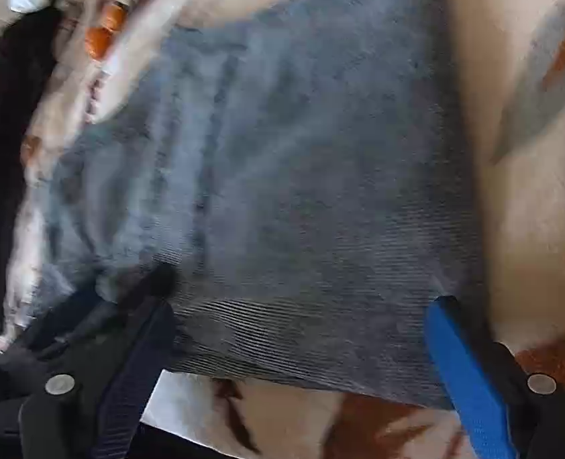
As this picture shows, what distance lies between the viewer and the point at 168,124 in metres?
0.249

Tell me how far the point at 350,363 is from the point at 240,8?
251 millimetres

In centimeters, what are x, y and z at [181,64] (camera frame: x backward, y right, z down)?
(-26.4, -7.1, -11.3)

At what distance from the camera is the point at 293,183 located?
0.164 metres

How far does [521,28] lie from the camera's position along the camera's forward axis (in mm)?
119

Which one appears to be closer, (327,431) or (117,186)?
(327,431)

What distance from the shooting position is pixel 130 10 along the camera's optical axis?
18.88 inches

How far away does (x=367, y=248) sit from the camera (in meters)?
0.136

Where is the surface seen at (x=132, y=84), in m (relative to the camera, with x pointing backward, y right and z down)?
(-0.384, -0.155, -0.145)

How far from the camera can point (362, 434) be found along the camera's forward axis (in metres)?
0.146

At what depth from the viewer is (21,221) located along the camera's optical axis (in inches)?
24.08

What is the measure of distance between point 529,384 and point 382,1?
5.94 inches

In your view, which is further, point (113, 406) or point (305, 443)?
point (305, 443)

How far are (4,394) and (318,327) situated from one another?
0.146 m

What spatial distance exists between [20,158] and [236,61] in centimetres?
65.0

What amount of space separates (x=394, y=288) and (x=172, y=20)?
1.152ft

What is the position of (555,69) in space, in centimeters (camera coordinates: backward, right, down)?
(-10.7, 9.1, -5.1)

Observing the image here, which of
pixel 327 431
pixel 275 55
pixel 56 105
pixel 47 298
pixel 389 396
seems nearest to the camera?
pixel 389 396

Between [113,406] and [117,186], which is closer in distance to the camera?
[113,406]

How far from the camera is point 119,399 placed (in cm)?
7.7

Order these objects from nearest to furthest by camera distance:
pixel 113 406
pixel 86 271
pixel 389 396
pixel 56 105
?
pixel 113 406 → pixel 389 396 → pixel 86 271 → pixel 56 105

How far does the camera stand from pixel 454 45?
0.139 meters

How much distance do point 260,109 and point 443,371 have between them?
142 mm
